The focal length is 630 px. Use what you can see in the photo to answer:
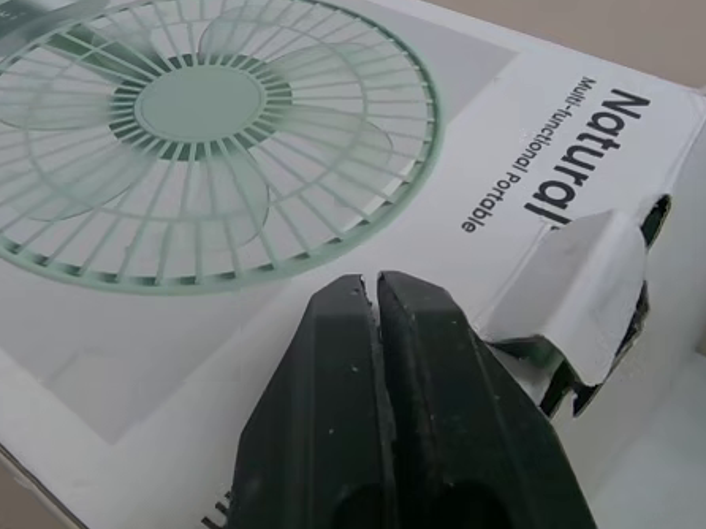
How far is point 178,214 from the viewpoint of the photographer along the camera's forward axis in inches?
4.66

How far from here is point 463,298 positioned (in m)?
0.109

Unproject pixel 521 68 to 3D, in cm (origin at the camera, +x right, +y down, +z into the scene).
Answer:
(4.2, -4.9, 15.4)

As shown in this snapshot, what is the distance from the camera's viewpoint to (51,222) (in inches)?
4.59

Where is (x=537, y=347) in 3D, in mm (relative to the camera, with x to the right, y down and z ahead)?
(30, 13, 101)

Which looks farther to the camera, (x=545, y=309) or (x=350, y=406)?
(x=545, y=309)

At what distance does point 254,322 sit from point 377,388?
3.9 centimetres

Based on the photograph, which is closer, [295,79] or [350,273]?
[350,273]

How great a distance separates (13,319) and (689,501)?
164mm

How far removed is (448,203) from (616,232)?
0.032 meters

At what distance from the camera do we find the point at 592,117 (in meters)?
0.142

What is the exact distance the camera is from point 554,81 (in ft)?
0.495

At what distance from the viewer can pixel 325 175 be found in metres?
0.127

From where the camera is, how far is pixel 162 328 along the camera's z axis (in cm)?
10.2

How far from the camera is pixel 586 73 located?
0.153 m

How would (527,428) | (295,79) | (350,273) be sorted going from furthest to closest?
(295,79), (350,273), (527,428)

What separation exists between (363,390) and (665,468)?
135 millimetres

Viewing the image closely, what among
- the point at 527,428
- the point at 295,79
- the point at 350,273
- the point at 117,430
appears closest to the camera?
the point at 527,428

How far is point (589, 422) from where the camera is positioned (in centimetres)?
12.3

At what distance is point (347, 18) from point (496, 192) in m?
0.073

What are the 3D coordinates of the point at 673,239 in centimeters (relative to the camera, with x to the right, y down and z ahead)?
(7.2, -0.6, 13.9)

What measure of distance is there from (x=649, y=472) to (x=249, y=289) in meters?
0.125

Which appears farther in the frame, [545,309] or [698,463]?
[698,463]
